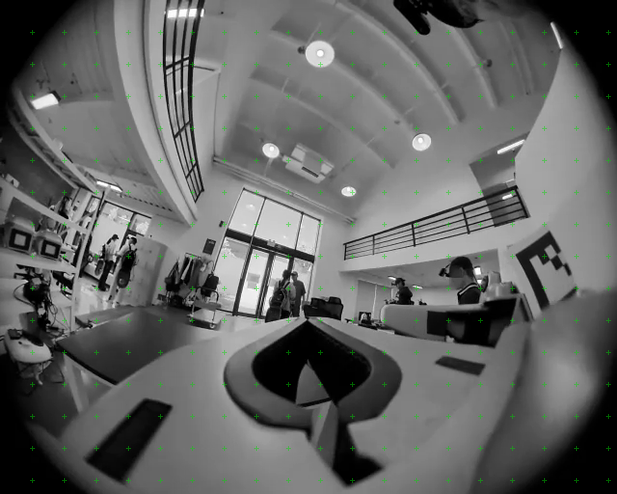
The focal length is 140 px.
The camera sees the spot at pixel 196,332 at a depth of 0.80 meters.
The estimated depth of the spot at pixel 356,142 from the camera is 4.31 meters.
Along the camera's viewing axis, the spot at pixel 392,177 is 5.01 meters out.
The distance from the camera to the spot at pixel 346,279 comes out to 6.42 meters.
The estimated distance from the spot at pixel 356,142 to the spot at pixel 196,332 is 6.04 meters.
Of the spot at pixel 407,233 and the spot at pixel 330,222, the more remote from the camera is the spot at pixel 330,222.
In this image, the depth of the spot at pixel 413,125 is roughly 3.14 meters.
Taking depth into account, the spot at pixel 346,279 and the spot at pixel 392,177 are 4.78 meters apart.
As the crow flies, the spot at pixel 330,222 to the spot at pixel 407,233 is 3.37 meters.
